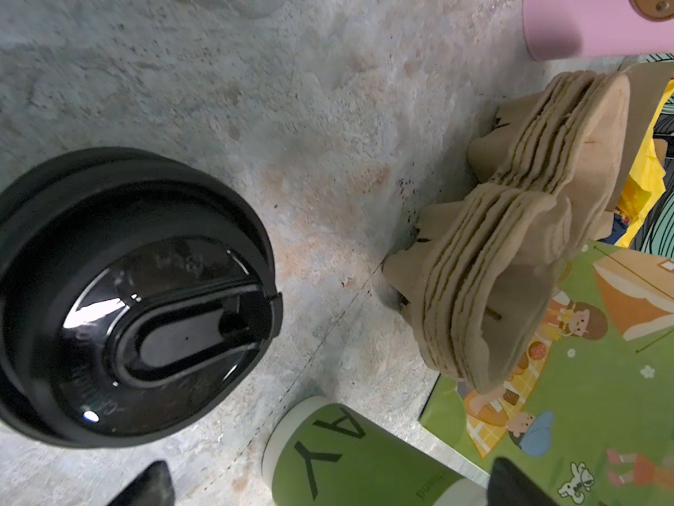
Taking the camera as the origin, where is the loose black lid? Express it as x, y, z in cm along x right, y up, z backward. (-5.4, -0.8, -9.6)
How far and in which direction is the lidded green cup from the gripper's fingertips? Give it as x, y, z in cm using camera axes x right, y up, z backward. (0.6, -5.3, -9.0)
